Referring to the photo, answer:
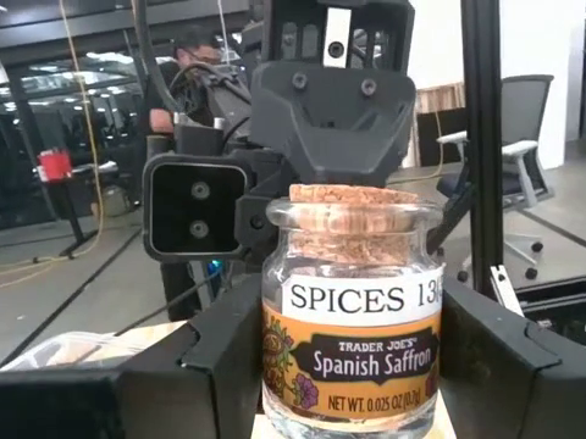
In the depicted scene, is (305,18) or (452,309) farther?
(305,18)

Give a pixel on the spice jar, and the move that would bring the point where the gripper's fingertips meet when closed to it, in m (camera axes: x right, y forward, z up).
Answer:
(354, 310), offset (-0.004, -0.037, 0.004)

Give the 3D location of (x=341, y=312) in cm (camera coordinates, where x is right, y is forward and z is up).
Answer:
(0.9, 7.1, -1.7)

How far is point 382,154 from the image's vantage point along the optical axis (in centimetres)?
10.8

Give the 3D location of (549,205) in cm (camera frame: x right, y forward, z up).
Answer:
(219.0, 323.8, 12.0)

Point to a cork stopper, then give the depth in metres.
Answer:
(354, 194), 0.075 metres

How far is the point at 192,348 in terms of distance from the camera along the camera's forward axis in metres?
0.065

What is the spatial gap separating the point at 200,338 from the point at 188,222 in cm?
11.9

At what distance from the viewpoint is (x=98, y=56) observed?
4.604m

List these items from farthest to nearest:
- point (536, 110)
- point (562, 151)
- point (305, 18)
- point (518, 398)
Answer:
1. point (562, 151)
2. point (536, 110)
3. point (305, 18)
4. point (518, 398)

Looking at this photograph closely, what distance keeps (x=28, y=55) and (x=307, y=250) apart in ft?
18.727

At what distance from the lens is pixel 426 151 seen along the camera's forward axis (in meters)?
4.757

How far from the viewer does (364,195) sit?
76 millimetres

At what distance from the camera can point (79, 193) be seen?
4.693 meters

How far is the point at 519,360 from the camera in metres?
0.063

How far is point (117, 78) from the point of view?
465.5 centimetres

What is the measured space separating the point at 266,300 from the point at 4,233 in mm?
6220

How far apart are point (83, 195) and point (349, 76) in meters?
5.187

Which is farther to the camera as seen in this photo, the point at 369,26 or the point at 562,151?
the point at 562,151
